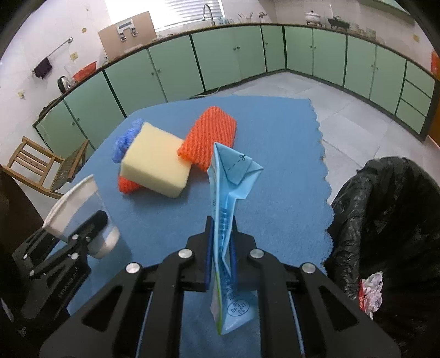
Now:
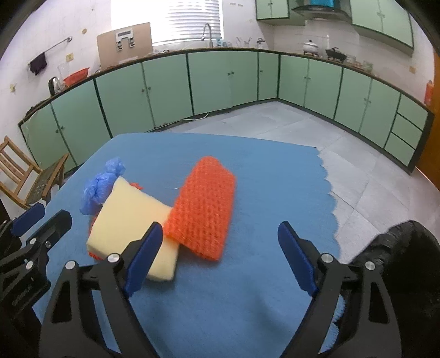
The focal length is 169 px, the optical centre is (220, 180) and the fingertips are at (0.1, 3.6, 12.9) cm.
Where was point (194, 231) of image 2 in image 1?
[201, 152]
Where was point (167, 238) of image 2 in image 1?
[181, 158]
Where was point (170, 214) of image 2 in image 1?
[183, 142]
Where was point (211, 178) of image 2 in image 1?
[215, 119]
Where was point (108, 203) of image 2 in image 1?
[137, 140]
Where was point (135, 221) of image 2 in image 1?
[158, 149]
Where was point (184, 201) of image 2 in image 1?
[194, 133]
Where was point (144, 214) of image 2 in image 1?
[164, 144]
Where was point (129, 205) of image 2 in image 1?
[153, 138]
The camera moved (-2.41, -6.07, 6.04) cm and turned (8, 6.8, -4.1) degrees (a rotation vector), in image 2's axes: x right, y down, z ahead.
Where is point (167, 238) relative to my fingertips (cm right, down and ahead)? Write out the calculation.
In image 1: (181, 158)
Lens distortion: too large to triangulate
Estimated depth ≈ 15.6 cm
Right of the camera ≈ -5.4 cm
Down from the camera ≈ 5.8 cm
Offset = (right, down, depth) - fingertips = (-5.4, 5.8, 15.6) - (0.1, 3.6, 12.9) = (-5.5, 2.2, 2.7) cm
Would closing now pinch that exact spot? no
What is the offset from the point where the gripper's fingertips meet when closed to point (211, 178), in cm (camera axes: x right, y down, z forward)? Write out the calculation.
In image 1: (215, 119)
Lens distortion: too large to triangulate
Estimated depth ≈ 21.3 cm
Right of the camera = (x - centre x) · depth / focal length = (211 - 220) · 21.3 / 169 = -1.1 cm
Down from the camera = (y - centre y) · depth / focal length = (178 - 180) · 21.3 / 169 = -0.3 cm
Offset = (right, down, depth) - fingertips = (-1.1, -0.3, 21.3) - (0.1, 3.6, 12.9) = (-1.2, -3.9, 8.4) cm
Would closing now pinch that exact spot? no
